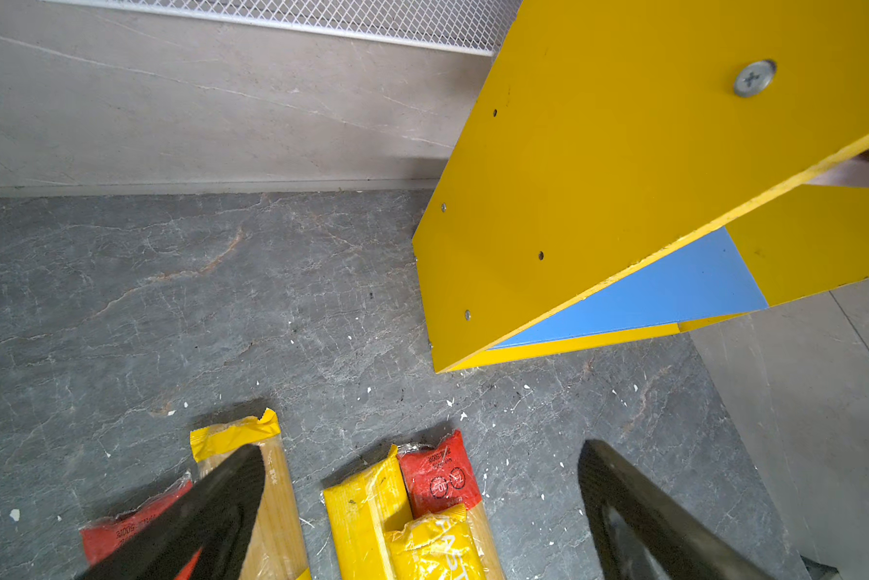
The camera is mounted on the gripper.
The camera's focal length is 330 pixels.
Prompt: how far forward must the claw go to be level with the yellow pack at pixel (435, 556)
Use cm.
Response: Something like 12 cm.

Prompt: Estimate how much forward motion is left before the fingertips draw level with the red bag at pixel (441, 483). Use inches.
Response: That'd be 7 in.

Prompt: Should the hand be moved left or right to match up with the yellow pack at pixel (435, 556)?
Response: Right, that's it.

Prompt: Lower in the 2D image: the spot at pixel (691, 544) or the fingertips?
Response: In the 2D image, the spot at pixel (691, 544) appears lower than the fingertips.

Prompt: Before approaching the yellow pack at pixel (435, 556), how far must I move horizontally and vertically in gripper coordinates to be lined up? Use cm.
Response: Shift 1 cm to the right and 30 cm down.

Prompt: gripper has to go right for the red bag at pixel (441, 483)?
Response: yes

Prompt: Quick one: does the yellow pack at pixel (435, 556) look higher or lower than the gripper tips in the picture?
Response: In the picture, the yellow pack at pixel (435, 556) appears lower than the gripper tips.

